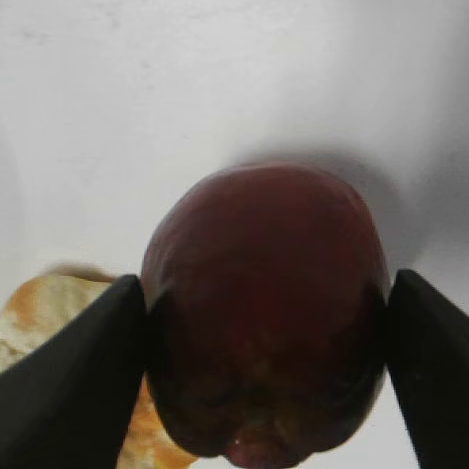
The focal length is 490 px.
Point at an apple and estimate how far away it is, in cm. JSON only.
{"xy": [264, 274], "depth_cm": 10.5}
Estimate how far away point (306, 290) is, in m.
0.104
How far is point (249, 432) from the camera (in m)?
0.099
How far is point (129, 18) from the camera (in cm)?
14.6
